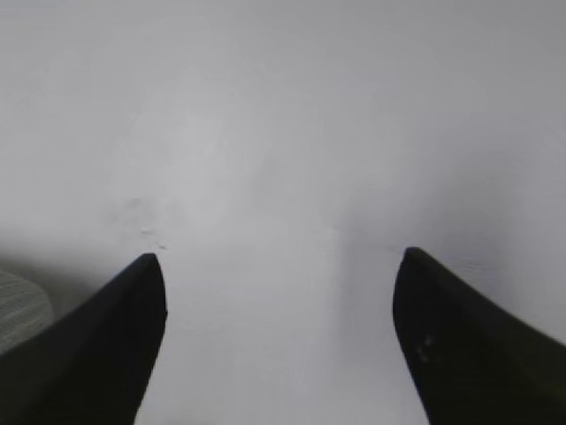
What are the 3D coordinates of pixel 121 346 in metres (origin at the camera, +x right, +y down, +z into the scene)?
(-0.035, 0.032, 0.093)

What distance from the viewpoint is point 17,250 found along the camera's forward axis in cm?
35.9

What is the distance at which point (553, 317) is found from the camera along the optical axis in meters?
0.336

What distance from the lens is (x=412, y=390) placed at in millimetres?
343

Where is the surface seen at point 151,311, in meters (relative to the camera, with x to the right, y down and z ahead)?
(-0.034, 0.029, 0.110)

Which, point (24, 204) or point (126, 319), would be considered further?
point (24, 204)

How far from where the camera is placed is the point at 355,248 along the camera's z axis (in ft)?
1.127

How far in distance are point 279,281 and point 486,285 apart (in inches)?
6.32

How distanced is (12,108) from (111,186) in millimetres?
103

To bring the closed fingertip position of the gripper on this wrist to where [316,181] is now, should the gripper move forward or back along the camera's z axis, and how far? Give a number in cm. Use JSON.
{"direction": "forward", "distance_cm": 22.3}

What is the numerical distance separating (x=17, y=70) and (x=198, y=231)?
198 mm

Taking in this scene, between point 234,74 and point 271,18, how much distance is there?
53 millimetres

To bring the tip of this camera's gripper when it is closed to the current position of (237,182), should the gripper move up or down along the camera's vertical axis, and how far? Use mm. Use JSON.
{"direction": "up", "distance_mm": 36}

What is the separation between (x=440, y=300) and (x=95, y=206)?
12.72 inches

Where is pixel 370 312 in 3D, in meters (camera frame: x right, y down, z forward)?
(0.067, 0.092, 0.344)

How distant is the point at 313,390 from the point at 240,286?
10.0 cm

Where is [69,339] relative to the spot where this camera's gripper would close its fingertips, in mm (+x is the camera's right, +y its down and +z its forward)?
(-38, 0, -42)

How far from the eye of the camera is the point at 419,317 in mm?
102

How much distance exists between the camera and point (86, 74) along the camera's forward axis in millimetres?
353

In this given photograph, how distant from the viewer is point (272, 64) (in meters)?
0.345

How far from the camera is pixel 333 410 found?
346 millimetres

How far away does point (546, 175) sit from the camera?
0.335 meters

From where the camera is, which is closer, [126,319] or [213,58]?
[126,319]

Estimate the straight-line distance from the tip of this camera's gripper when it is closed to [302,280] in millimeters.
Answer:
229
